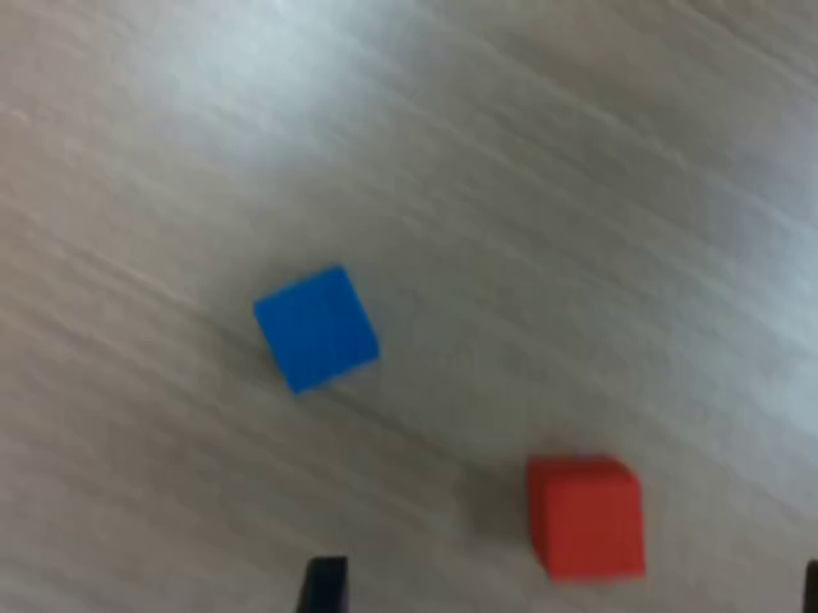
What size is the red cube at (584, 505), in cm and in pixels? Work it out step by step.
True size ≈ 3.3 cm
Opposite edges: (583, 458), (588, 579)
Size in the image = √((588 − 583)² + (579 − 458)²) = 121 px
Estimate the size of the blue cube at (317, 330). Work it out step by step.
True size ≈ 2.6 cm
Opposite edges: (295, 283), (338, 374)
Size in the image = √((338 − 295)² + (374 − 283)²) = 101 px
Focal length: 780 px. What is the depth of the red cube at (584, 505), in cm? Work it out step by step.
Depth = focal length × true size ÷ size in the image = 780 × 3.3 ÷ 121 = 21.3 cm
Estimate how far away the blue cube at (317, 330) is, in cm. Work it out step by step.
Depth = focal length × true size ÷ size in the image = 780 × 2.6 ÷ 101 = 20.1 cm
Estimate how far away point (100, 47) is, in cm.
21.6
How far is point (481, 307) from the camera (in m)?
0.226
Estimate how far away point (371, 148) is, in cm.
22.2
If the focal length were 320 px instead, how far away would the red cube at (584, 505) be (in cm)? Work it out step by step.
Depth = focal length × true size ÷ size in the image = 320 × 3.3 ÷ 121 = 8.7 cm
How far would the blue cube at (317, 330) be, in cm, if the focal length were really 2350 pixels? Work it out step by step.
Depth = focal length × true size ÷ size in the image = 2350 × 2.6 ÷ 101 = 60.5 cm
